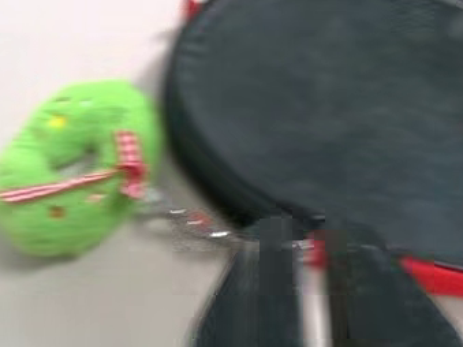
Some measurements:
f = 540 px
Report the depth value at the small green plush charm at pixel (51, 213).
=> Close to 0.170 m.
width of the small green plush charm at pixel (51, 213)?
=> I'd say 0.050 m.
